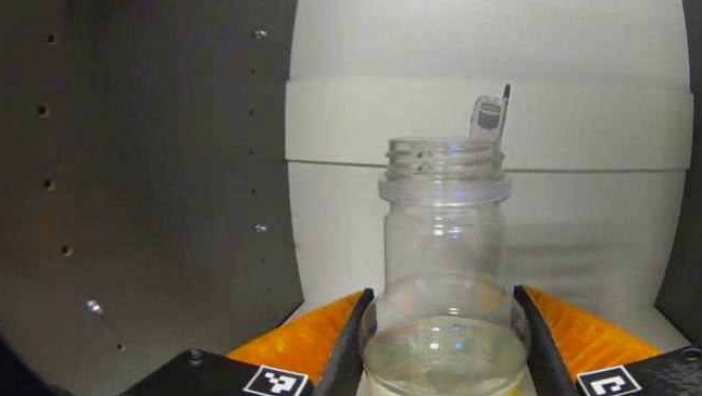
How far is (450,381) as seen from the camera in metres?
0.099

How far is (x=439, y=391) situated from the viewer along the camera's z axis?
0.324 feet

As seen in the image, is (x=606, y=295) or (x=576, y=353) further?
(x=606, y=295)

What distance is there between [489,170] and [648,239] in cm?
24.5

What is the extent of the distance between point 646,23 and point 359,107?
0.269m

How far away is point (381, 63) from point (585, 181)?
0.668 ft

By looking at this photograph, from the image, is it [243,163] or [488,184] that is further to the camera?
[243,163]

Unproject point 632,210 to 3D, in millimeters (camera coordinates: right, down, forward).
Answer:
(226, 23, 218)

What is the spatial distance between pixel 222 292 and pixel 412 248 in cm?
17.3

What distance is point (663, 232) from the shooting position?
0.211 meters

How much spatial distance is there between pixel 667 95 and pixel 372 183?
0.272 meters

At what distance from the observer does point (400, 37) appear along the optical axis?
0.262m

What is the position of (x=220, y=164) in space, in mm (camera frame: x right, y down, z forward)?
(-89, -21, 223)

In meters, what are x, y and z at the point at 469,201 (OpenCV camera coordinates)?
(0.035, 0.002, 0.098)

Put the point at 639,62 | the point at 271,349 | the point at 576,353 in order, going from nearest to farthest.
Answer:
the point at 576,353
the point at 271,349
the point at 639,62

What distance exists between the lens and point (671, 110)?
18.5 centimetres

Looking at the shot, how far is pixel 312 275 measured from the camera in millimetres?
338

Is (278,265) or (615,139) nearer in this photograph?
(615,139)

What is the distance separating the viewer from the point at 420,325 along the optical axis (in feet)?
0.358

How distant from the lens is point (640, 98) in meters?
0.195

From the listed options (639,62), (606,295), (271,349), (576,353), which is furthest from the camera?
(606,295)

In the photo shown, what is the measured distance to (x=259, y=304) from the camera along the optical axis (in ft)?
0.889
